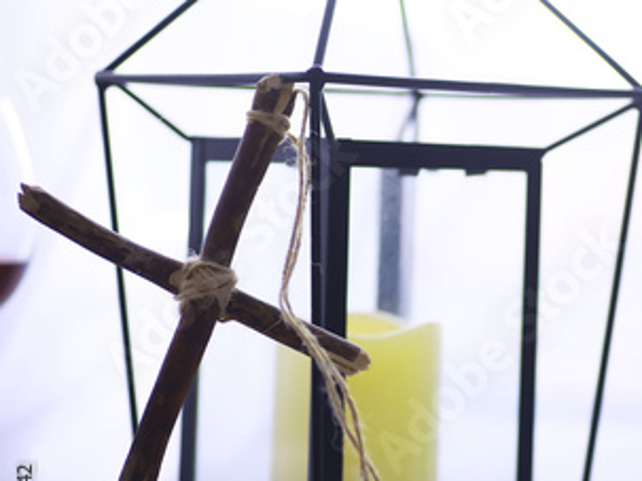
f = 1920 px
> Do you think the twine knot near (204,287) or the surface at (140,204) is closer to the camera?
the twine knot near (204,287)
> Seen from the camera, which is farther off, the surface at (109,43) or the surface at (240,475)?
the surface at (109,43)
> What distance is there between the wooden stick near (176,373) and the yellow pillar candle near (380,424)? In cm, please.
11.3 cm
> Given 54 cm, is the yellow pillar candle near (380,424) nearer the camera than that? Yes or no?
no
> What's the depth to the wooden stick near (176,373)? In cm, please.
74.5 cm
